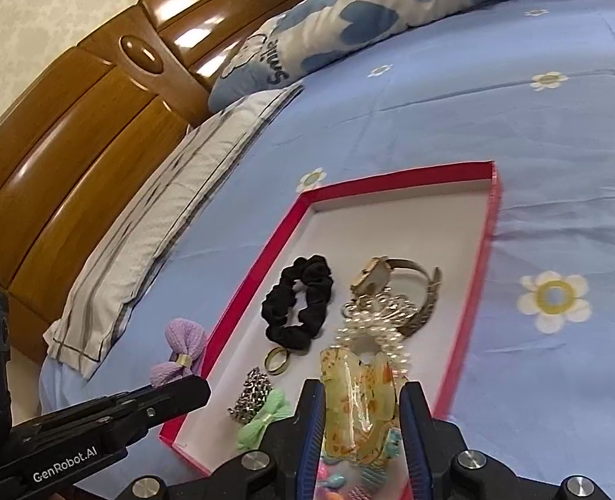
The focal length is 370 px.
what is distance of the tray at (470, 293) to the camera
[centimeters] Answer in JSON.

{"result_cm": 19.7}

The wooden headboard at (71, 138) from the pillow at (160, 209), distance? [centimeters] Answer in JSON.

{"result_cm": 51.0}

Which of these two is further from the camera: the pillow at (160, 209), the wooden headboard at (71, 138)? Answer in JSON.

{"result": "wooden headboard"}

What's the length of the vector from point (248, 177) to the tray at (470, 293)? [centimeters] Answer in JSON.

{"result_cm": 48.5}

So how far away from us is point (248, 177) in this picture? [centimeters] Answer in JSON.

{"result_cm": 61.5}

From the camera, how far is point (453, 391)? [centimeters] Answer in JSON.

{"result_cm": 17.9}

